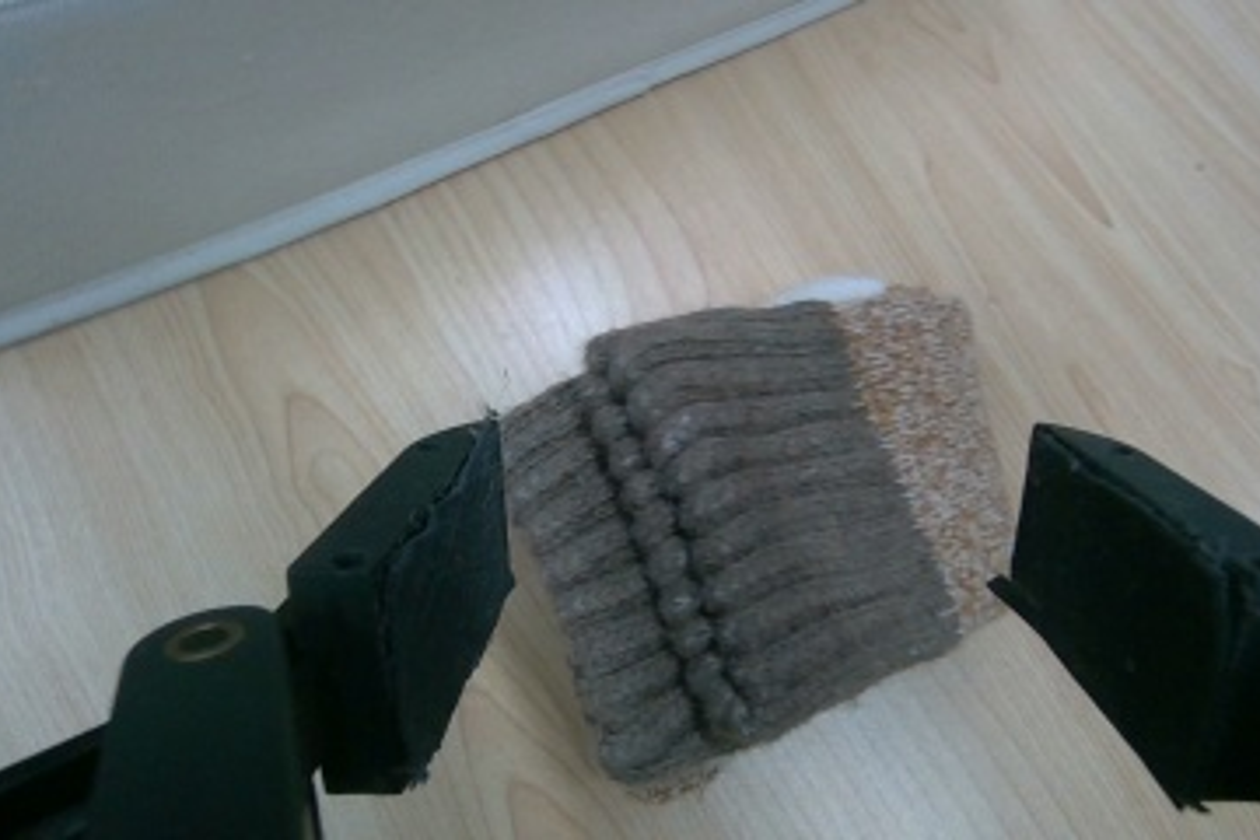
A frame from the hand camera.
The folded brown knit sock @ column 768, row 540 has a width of 8.1 centimeters.
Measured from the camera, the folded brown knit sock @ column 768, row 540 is 14.6 centimeters away.
